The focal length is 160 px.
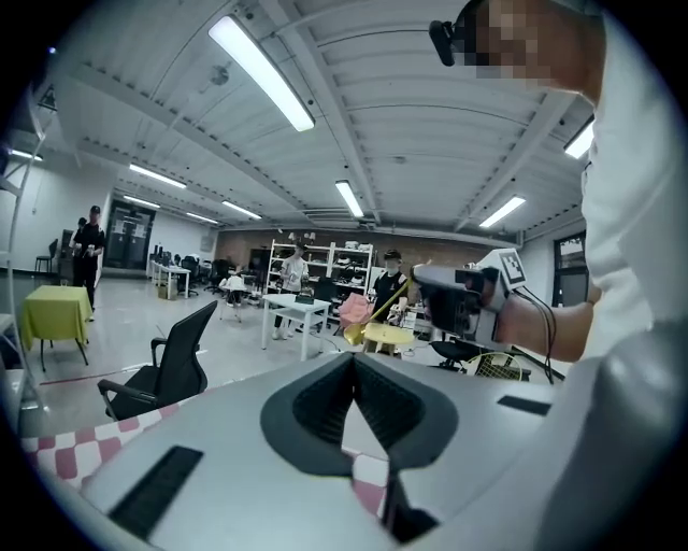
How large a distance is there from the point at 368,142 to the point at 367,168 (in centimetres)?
51.3

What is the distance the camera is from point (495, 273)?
192 millimetres

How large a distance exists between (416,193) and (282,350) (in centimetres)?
356.1

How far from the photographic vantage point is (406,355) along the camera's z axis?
2695 millimetres

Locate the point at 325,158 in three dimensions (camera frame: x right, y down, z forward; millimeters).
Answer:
(-336, -1788, 2192)

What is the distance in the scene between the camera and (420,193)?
2.706m

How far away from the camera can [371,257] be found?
3.843 m

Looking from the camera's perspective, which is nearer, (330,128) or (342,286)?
(330,128)

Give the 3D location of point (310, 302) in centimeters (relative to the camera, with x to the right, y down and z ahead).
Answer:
(-48.8, 38.0, 210.7)

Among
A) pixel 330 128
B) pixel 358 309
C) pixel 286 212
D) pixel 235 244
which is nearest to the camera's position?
pixel 330 128

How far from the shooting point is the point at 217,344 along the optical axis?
189.7 cm

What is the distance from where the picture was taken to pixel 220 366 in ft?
4.885

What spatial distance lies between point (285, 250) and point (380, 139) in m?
3.832

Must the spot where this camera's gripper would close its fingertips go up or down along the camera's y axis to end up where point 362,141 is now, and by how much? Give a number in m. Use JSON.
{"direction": "up", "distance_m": 1.760}

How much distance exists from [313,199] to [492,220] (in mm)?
3794

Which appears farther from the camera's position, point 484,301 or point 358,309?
point 358,309

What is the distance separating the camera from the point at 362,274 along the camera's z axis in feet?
12.980

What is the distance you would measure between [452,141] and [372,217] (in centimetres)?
275.7

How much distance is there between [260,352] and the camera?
2.024 meters

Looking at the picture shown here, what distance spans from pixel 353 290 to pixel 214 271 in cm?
489.5

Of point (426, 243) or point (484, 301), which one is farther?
point (426, 243)

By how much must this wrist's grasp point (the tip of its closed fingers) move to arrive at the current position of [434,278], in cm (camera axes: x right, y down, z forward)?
(12.2, -4.8, 11.4)

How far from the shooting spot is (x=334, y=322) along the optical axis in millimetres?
3987

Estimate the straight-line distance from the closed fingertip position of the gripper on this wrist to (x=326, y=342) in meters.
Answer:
2.893

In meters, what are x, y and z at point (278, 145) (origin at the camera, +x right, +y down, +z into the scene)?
(-0.989, -1.874, 1.902)

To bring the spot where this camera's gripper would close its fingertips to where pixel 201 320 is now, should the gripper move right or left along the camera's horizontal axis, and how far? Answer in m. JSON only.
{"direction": "left", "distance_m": 0.724}

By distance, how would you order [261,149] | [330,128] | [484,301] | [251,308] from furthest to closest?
1. [251,308]
2. [261,149]
3. [330,128]
4. [484,301]
